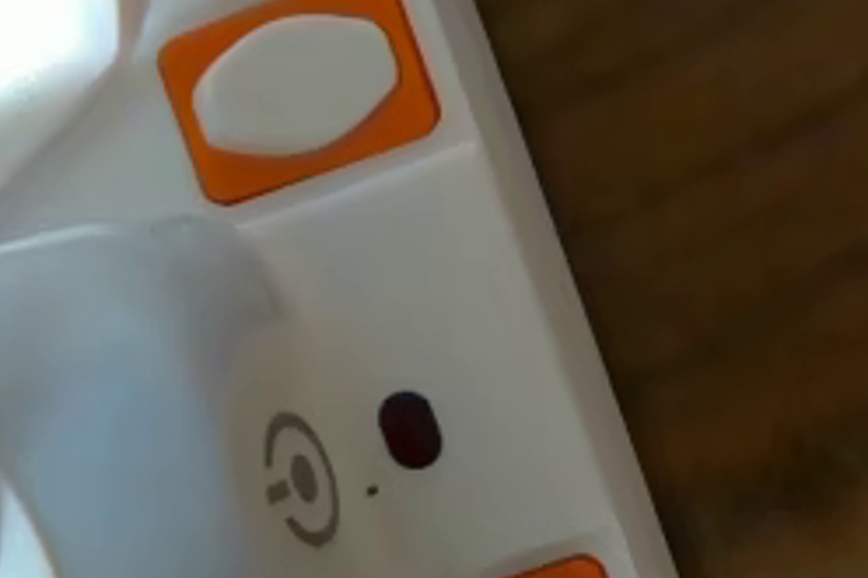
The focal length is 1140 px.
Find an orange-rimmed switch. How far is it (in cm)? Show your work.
Position in the image: (295, 78)
Edges: (180, 128), (414, 44)
Size in pixels = sqrt((414 - 180)**2 + (128 - 44)**2) = 249 px
Real size ~ 2.2 cm
Distance = focal length * real size / size in pixels = 1140 * 2.2 / 249 = 10.1 cm
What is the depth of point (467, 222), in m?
0.099
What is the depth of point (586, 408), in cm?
10.2
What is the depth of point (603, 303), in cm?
11.4
